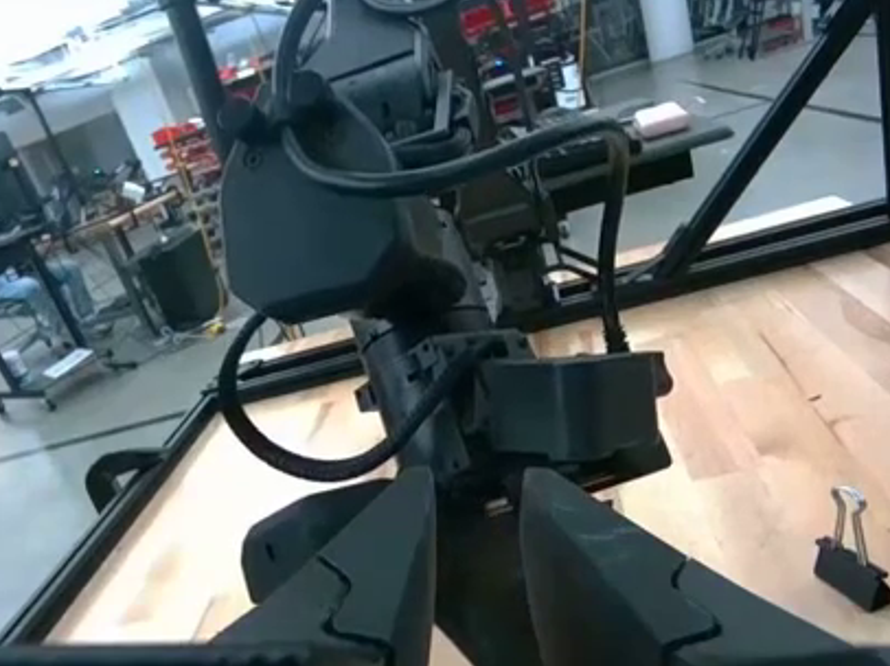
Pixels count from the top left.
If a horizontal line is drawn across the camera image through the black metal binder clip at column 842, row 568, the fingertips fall above it.
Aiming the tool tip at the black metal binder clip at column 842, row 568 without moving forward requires 18.7 centimeters to the right and 13.9 centimeters down.
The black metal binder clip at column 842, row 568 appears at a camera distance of 32.4 centimeters.
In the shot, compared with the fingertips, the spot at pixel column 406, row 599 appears lower.
